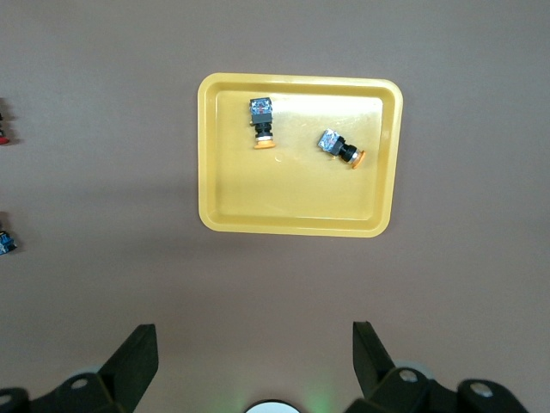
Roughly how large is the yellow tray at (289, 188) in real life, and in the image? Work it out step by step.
Physical span ≈ 32.9 cm
Edges: (199, 151), (395, 159)
Apparent span = sqrt((395 - 199)^2 + (159 - 151)^2) = 196 px
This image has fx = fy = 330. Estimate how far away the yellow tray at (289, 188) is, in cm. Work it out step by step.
Depth = focal length * physical span / apparent span = 330 * 32.9 / 196 = 55.4 cm
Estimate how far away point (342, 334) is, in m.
0.650
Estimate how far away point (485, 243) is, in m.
0.603
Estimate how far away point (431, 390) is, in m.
0.100
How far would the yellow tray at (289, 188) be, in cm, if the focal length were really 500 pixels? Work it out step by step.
Depth = focal length * physical span / apparent span = 500 * 32.9 / 196 = 83.9 cm
